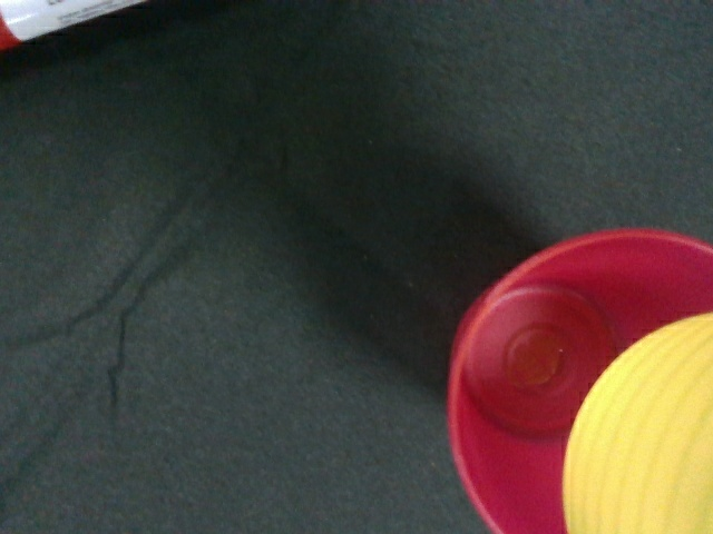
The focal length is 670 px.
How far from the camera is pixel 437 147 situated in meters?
0.227

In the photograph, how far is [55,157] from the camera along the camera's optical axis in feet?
0.759

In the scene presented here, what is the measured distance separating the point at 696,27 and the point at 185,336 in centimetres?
19.8

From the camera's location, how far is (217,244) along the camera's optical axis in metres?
0.230

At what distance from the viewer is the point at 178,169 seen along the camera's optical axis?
9.06 inches

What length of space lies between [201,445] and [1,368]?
73mm

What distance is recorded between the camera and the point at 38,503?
23.2 cm

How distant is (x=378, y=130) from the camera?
22.8 centimetres

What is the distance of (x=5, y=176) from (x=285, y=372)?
116 mm

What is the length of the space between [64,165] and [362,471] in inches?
5.69

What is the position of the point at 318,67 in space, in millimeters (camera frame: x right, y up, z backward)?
(-13, 68, -229)

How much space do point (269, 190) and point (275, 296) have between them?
1.42 inches

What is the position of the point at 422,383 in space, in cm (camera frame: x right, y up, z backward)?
(2.2, -3.9, -22.7)

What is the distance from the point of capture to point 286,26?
22.9 cm

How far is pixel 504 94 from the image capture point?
22.6 centimetres

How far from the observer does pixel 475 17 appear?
0.227 m

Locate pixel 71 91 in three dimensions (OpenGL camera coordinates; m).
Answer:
(-0.097, 0.060, -0.231)

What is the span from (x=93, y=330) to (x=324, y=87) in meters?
0.114
